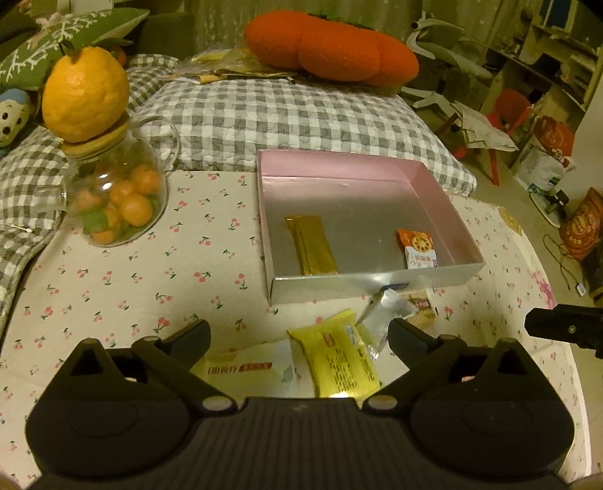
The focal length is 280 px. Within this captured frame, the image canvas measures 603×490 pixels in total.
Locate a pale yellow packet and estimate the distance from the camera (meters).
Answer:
[241, 371], 0.208 meters

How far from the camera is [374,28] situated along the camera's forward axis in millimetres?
1338

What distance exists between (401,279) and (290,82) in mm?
409

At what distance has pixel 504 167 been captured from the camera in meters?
1.325

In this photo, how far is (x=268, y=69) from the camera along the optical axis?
0.446 m

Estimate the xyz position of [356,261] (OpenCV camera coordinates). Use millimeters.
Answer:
(64, 6, 307)

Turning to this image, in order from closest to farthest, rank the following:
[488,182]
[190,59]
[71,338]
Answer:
[71,338], [190,59], [488,182]

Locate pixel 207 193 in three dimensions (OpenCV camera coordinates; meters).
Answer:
(-0.116, -0.081, 0.341)

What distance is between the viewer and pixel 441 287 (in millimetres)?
300

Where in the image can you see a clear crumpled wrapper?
(384, 307)

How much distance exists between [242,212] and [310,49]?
0.298 meters

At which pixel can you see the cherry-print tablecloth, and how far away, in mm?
[124, 287], 249 mm

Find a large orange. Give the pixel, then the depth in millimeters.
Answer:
(85, 100), 158 millimeters

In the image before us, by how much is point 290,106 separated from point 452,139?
1.390 metres

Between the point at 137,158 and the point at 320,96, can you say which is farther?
the point at 320,96

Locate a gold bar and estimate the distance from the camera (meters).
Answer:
[312,244], 0.295 meters

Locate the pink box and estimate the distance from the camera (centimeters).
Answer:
(339, 166), 37.7 centimeters

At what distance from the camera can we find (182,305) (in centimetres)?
25.0

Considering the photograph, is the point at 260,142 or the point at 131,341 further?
the point at 260,142

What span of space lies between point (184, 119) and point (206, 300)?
25.3 centimetres

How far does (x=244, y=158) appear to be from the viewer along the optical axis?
0.368 metres

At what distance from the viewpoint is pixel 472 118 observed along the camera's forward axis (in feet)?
3.256

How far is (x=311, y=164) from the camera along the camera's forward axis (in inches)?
14.50
